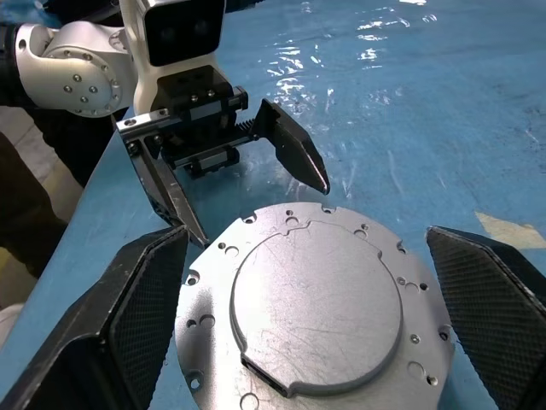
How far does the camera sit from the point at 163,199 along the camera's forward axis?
0.16m

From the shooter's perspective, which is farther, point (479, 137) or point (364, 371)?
point (479, 137)

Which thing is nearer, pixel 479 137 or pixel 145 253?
pixel 145 253

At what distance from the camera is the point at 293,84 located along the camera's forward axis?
35.3 cm

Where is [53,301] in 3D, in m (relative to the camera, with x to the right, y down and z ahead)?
(-0.129, 0.057, 0.199)

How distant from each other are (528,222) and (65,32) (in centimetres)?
32.0

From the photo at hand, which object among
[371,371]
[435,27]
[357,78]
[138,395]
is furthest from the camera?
[435,27]

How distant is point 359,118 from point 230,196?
13.4 cm

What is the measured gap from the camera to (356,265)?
10.3cm

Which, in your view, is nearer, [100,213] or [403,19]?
[100,213]

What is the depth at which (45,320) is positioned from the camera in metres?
0.19

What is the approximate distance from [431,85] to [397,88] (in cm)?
3.0

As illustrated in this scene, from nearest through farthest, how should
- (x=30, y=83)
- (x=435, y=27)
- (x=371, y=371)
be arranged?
(x=371, y=371), (x=30, y=83), (x=435, y=27)

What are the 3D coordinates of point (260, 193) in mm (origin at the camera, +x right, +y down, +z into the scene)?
(-6, -9, 236)

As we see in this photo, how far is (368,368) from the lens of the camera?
0.09 meters

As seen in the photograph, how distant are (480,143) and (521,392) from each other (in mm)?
225

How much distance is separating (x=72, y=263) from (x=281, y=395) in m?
0.19

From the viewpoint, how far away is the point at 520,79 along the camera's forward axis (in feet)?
0.98

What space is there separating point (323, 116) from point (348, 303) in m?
0.23

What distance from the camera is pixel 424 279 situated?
0.11m

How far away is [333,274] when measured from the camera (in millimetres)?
101

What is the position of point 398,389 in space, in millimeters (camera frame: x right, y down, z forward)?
(33, 47, 85)

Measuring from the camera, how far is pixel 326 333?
0.298 feet
